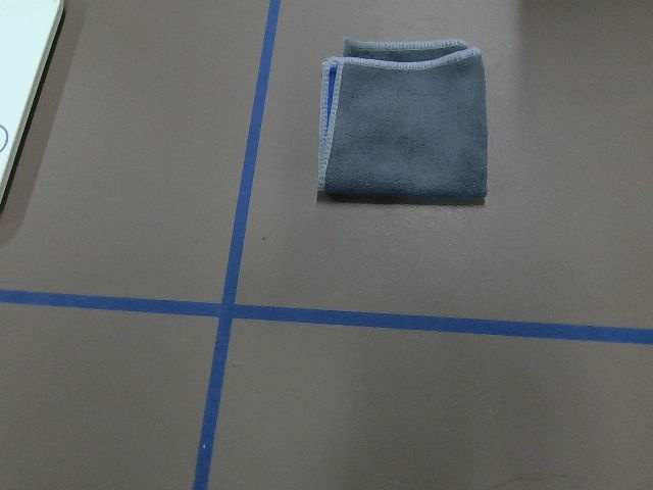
From where this photo was taken, how far away is the spot at pixel (x=59, y=262)?
Maybe 0.374 meters.
Tell me how far into the scene the spot at pixel (x=264, y=265) sits, measured from the camera.
0.354 meters, roughly.
Which is closest to the camera between the spot at pixel (x=257, y=149) and the spot at pixel (x=424, y=321)?
The spot at pixel (x=424, y=321) sits closer.
Please give distance of the spot at pixel (x=287, y=112) from the spot at pixel (x=59, y=262).
It comes to 0.218 meters.
Which object lies further away from the lens, the spot at pixel (x=354, y=378) or the spot at pixel (x=287, y=112)?
The spot at pixel (x=287, y=112) is more distant.
Could you estimate how far the spot at pixel (x=66, y=215) is from the camera?
About 0.386 meters.
How far from the spot at pixel (x=264, y=265) is the spot at pixel (x=66, y=215)?
They're about 0.174 meters apart.
